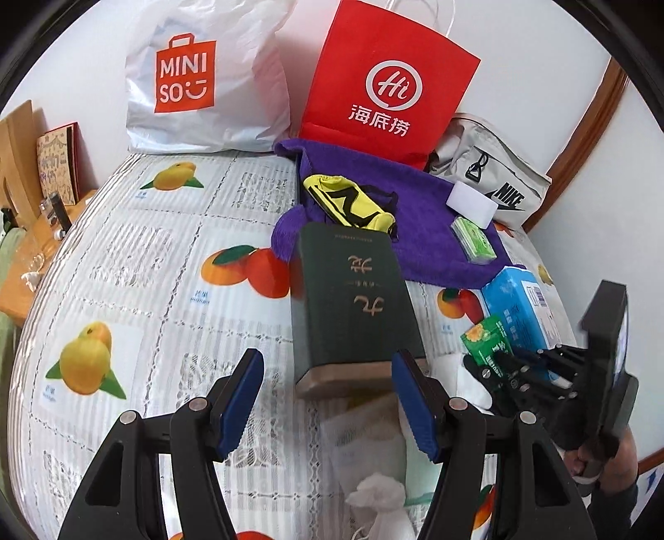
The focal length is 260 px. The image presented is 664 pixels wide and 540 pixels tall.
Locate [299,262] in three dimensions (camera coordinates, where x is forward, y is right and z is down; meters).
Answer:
(0.181, -0.020, -0.019)

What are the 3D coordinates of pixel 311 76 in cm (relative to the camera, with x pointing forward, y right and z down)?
(29.0, -2.5, -32.6)

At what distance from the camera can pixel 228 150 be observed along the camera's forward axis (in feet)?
1.046

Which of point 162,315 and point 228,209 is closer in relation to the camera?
point 162,315

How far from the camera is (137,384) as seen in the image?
0.451 ft

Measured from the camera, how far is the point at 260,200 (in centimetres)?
27.6

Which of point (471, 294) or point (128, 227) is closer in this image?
point (128, 227)

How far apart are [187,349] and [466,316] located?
292mm

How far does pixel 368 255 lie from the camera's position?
0.185 meters

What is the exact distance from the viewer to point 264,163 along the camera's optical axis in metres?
0.320

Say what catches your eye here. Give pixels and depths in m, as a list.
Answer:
- purple towel (419, 212): 0.360 m
- fruit-print tablecloth (145, 257): 0.194 m
- grey Nike bag (494, 187): 0.394 m
- red paper bag (386, 79): 0.266 m
- yellow pouch (347, 203): 0.277 m
- white sponge (471, 203): 0.350 m

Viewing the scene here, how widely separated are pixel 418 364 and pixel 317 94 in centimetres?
36.9

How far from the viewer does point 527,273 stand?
274mm

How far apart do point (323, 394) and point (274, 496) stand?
8.4 centimetres

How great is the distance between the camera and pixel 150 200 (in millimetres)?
230

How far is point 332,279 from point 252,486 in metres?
0.152

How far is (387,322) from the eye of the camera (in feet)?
0.516
